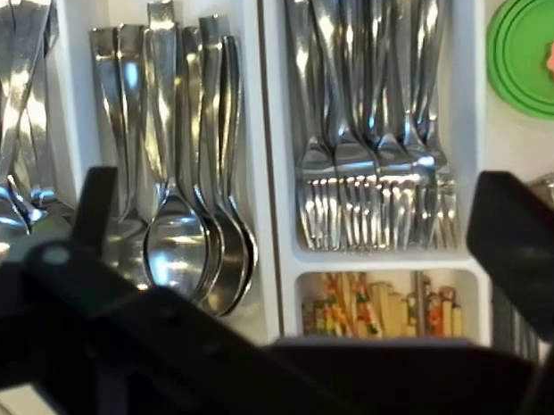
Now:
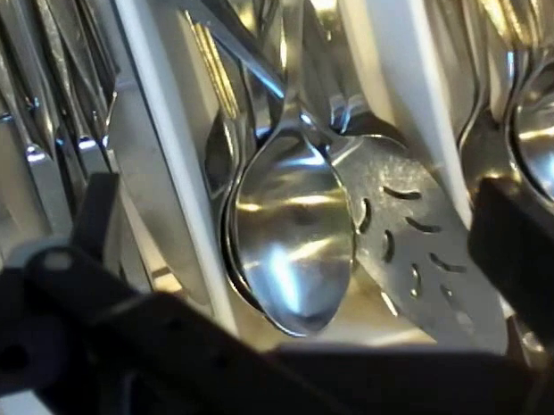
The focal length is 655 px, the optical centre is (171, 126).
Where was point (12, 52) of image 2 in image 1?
out of view
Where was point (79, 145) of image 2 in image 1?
out of view
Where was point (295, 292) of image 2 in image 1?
out of view
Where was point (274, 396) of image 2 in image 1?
on the gripper
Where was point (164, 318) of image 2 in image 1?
on the gripper
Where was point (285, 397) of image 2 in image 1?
on the gripper
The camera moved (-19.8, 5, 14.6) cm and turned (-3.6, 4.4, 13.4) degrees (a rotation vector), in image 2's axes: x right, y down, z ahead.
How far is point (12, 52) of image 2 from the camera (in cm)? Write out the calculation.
In image 1: out of view, so can't triangulate
Estimated depth: about 30.8 cm
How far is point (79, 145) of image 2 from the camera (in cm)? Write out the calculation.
In image 1: out of view, so can't triangulate
Estimated depth: about 31.9 cm
